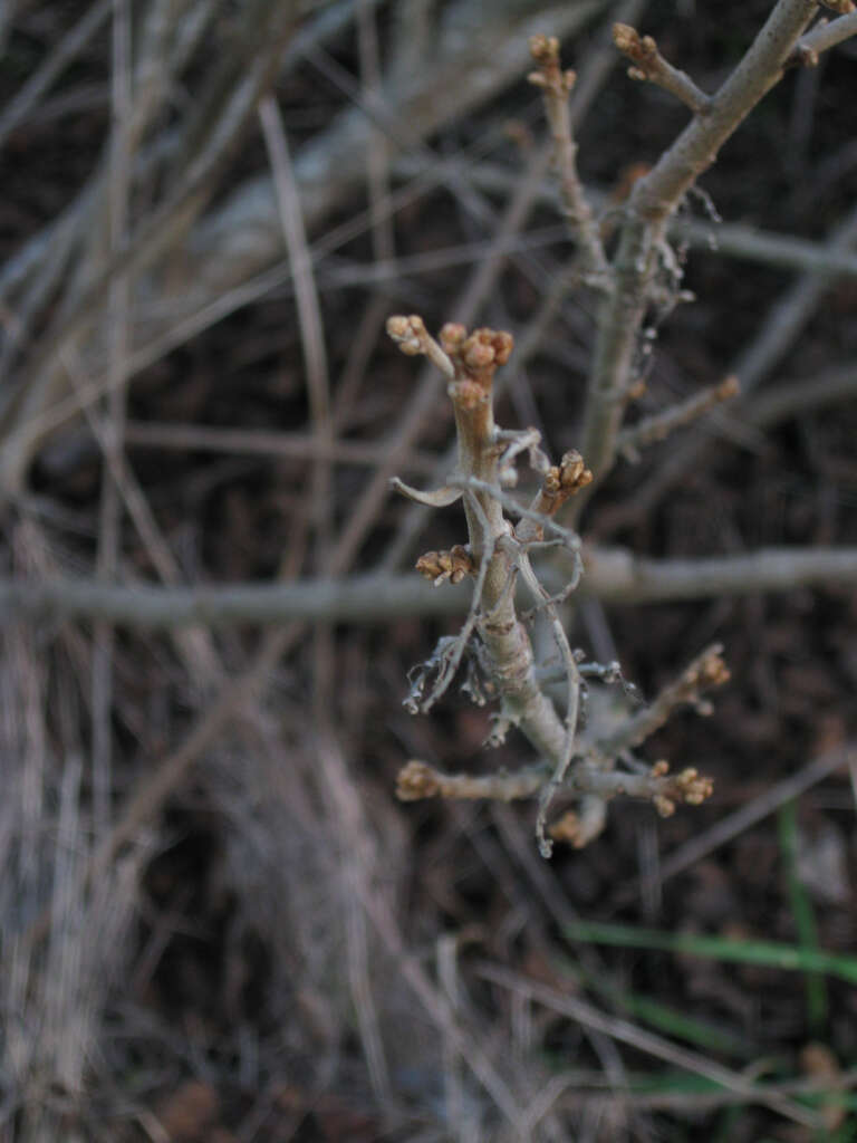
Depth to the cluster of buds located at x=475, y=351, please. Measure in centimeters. 19.9
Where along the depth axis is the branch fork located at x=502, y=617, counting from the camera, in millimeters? 229
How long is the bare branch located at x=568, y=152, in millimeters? 48
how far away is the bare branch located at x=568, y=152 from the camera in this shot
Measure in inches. 11.2
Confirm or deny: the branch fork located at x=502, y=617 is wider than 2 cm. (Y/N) Y
